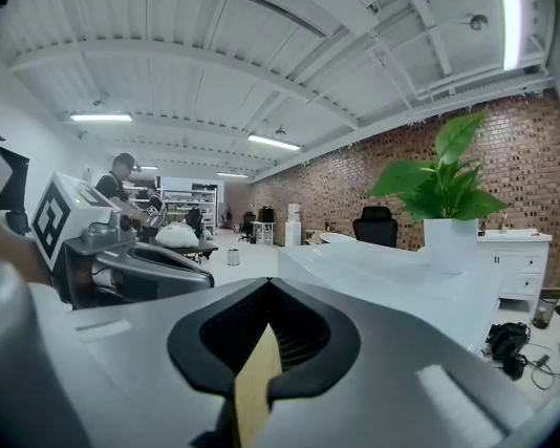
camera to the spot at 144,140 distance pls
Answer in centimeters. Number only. 300.5
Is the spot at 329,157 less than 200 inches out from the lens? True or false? true
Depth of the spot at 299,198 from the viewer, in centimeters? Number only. 423.3
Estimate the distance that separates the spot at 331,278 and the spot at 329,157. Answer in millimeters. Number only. 3603
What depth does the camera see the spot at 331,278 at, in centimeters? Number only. 24.0
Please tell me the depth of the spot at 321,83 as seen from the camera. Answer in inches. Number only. 68.4
